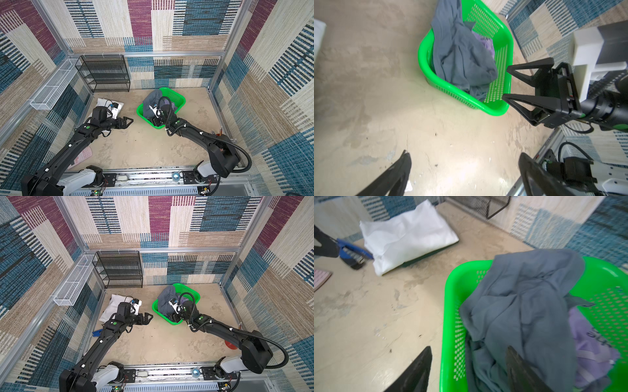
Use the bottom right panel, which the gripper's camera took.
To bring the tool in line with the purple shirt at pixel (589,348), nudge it right.
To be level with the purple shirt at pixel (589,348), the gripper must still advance 6.3 centimetres.
